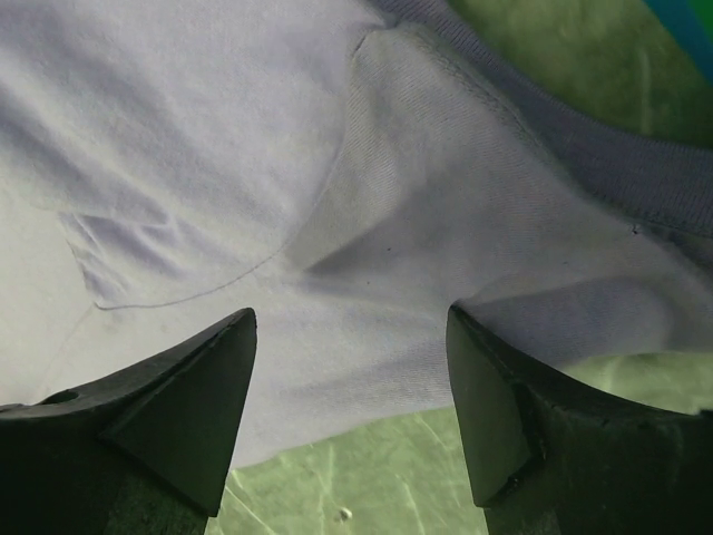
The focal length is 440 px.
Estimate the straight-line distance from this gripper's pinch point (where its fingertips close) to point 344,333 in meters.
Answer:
0.029

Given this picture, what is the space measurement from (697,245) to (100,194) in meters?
0.226

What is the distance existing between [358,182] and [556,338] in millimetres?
78

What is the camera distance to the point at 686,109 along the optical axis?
98 mm

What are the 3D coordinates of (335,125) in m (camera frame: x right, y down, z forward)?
(-0.009, -0.043, 0.134)

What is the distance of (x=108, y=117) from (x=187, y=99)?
4.7 cm

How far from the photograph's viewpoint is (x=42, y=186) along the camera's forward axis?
0.218m

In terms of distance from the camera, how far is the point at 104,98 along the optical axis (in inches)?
6.89

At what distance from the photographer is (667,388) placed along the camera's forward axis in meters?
0.130

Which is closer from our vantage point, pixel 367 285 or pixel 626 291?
pixel 626 291

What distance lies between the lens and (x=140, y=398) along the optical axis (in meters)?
0.076

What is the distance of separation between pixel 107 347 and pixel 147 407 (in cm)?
23.5

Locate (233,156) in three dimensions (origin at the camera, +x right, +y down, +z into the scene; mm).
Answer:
(-48, -39, 158)

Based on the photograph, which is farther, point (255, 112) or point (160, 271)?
point (160, 271)

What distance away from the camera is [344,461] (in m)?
0.220

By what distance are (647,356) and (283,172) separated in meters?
0.128

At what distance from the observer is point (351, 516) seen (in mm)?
242

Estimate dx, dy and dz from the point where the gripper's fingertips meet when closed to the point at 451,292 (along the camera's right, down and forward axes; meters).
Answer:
(0.034, -0.009, -0.005)

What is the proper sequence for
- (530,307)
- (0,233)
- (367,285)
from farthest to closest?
(0,233)
(367,285)
(530,307)

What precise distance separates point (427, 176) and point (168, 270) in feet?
0.454

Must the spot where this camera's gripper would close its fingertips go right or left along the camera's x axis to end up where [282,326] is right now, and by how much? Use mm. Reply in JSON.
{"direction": "left", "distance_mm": 31}

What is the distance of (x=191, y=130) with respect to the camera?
6.40 inches

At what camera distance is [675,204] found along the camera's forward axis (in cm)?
10.4

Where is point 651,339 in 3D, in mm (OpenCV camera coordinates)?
(80, 21, 121)

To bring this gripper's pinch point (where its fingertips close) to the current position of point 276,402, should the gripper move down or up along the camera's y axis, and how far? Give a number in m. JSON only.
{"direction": "down", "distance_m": 0.050}

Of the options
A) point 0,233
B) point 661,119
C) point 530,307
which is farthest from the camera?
point 0,233

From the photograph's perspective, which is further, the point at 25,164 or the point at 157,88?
the point at 25,164
